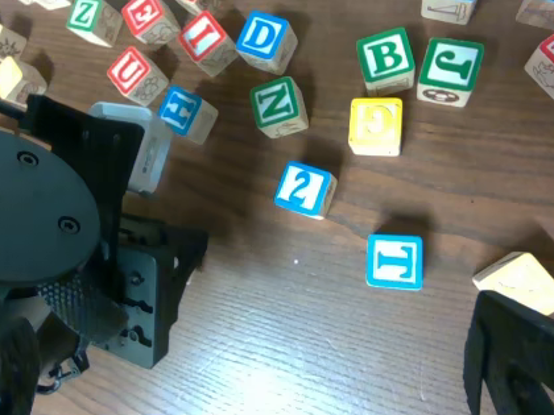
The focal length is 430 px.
1. left/right distance from the fingertips to the yellow block at pixel column 515, row 277
Round it. Reply in plain English.
14 cm right to line up with the yellow block at pixel column 515, row 277.
2. In the wrist view, how should the gripper be shifted to sit in line with the yellow cube at pixel column 377, row 112? Round it. Reply in plain English.
About 8 cm right and 0 cm up.
3. How far forward is the yellow block at pixel column 515, row 277, measured from the fingertips along where the gripper points? Round it. Reply in plain English.
Approx. 11 cm.
4. Compared with the jaws, is the blue-faced cube at pixel column 395, row 250 on the left or the right? Reply in plain English.
I'm going with right.
5. How much space is there between your fingertips and the blue-edged cube at pixel column 186, row 113? Round it. Reply in plain English.
I estimate 23 cm.
